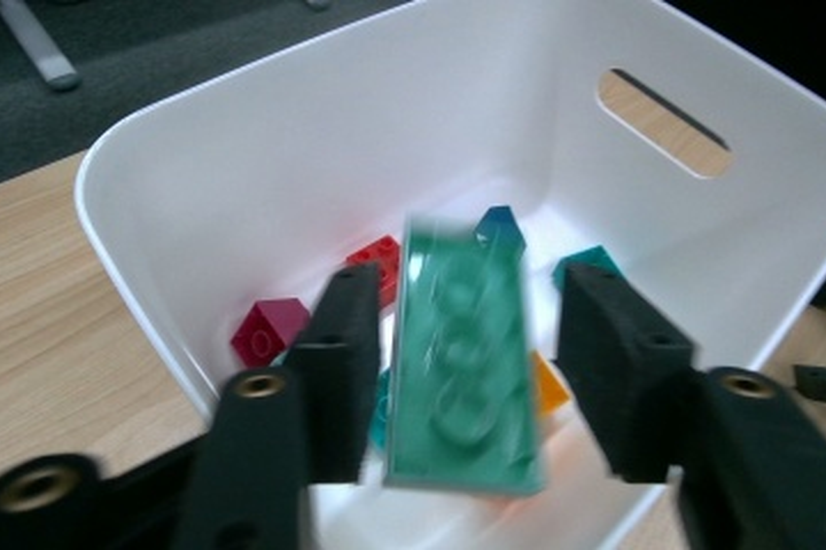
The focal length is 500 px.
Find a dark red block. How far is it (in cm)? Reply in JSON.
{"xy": [278, 317], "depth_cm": 25.1}
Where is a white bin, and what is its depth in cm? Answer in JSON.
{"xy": [427, 113], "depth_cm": 26.5}
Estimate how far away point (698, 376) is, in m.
0.071
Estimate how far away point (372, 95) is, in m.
0.228
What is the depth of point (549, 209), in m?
0.343
